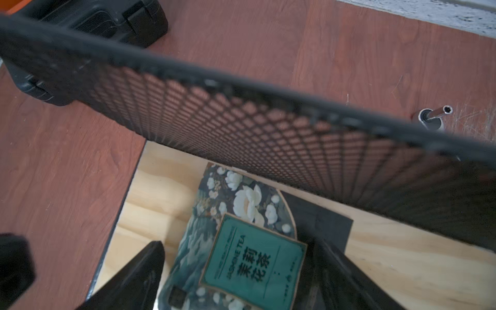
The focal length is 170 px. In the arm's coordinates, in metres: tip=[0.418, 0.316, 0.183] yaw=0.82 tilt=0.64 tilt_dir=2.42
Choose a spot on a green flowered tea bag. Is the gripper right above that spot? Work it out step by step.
Green flowered tea bag: pixel (252, 263)
Spot straight below the gripper: (242, 252)
Gap right in the image ≈ 0.005 m
Gap up in the image ≈ -0.004 m
Image right, in the arm's axes = (cos(yaw), sin(yaw)) = (cos(0.82), sin(0.82)) = (0.682, 0.731)
Image up, in the arm's axes = (-sin(yaw), cos(yaw)) = (-0.731, 0.682)
Move = gap right × image right + gap up × image up = 0.005 × (0.682, 0.731) + (-0.004) × (-0.731, 0.682) = (0.006, 0.001) m
Goal = tip + move = (0.418, 0.316) + (0.006, 0.001) = (0.424, 0.317) m
Length of the move = √(0.006² + 0.001²) = 0.006 m
Lined up (within 0.02 m)? 0.006 < 0.02, so yes
